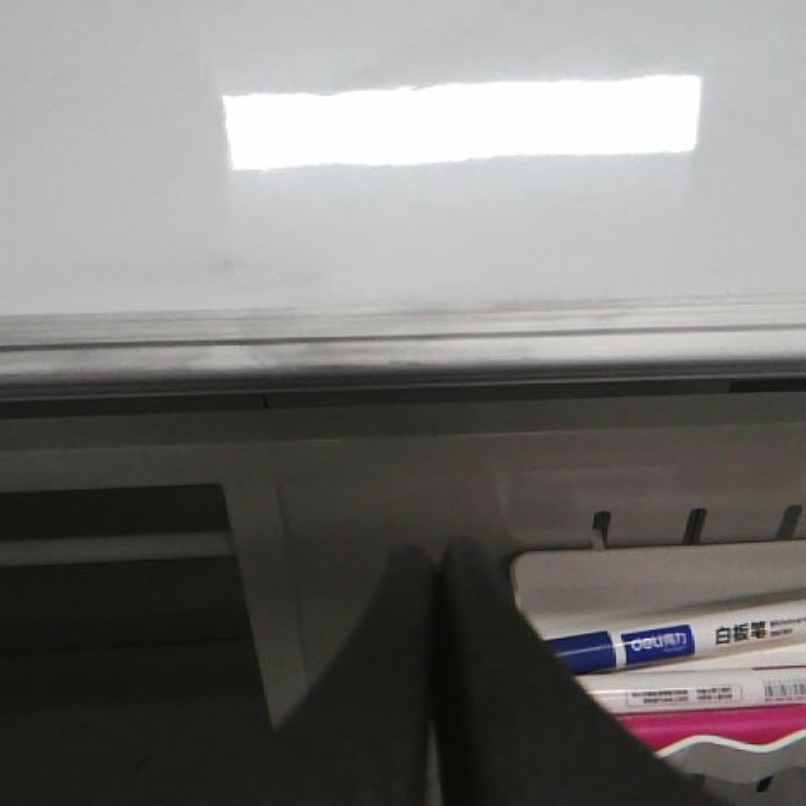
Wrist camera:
Would the white tray at (695, 575) have to shift to the right or to the left to be centred horizontally in the shot?
A) right B) left
B) left
Please determine whether the red-capped marker at (764, 687) exceeds 200 millimeters in straight-line distance from the gripper's fingertips.
A) No B) Yes
B) Yes
If the gripper moves to the left, does it get farther from the blue-banded marker at (711, 632)?
A) No B) Yes
B) Yes
